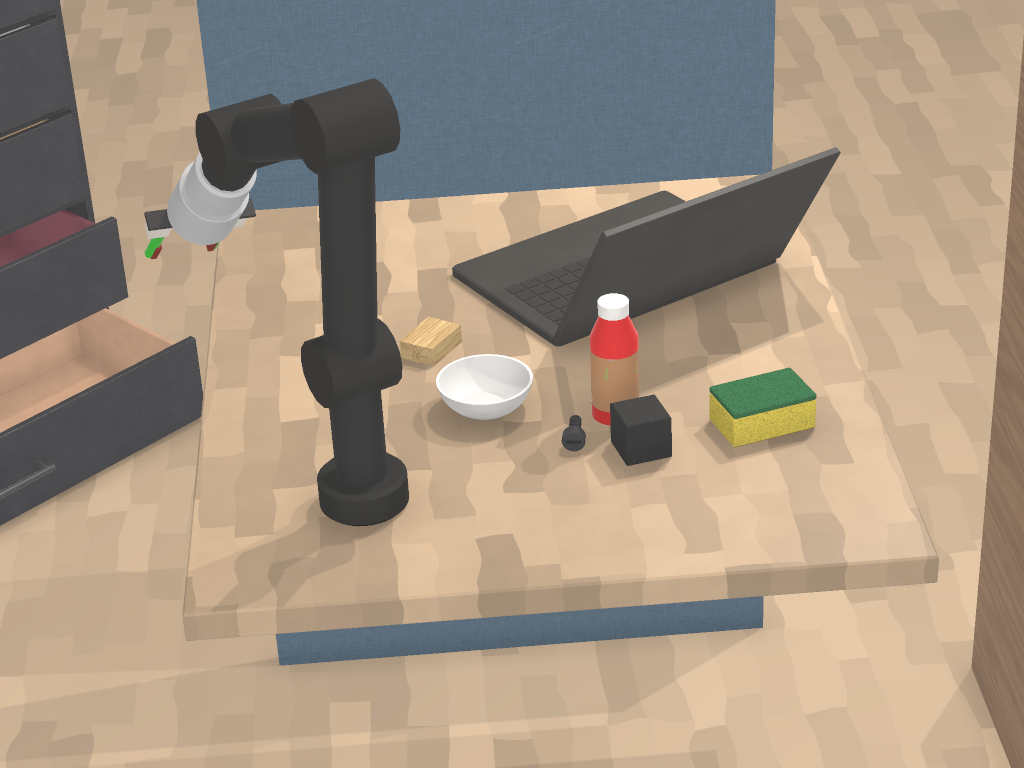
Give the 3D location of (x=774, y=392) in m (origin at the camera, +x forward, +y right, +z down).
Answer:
(2.122, 0.253, 0.008)

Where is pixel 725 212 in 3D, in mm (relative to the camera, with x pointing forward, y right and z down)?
(2238, 217, -174)

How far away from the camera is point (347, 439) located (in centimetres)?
199.5

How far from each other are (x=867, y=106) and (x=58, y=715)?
7.694 feet

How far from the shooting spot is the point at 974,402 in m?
3.625

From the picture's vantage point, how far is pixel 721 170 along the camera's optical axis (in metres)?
2.759

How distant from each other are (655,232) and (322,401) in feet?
1.348

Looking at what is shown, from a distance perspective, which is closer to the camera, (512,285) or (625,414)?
(625,414)

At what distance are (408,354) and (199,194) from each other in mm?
299

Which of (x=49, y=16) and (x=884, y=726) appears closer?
(x=884, y=726)

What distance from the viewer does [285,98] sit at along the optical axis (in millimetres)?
2667

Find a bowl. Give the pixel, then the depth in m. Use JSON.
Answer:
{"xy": [484, 385], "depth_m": 2.215}

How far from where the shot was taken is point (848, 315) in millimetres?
3886

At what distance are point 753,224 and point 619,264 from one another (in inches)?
7.23

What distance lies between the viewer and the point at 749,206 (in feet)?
7.411

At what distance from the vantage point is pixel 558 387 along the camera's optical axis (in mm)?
2221

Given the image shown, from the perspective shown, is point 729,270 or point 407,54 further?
point 407,54

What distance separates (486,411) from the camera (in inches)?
84.36

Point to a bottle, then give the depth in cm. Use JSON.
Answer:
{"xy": [613, 356], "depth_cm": 211.4}
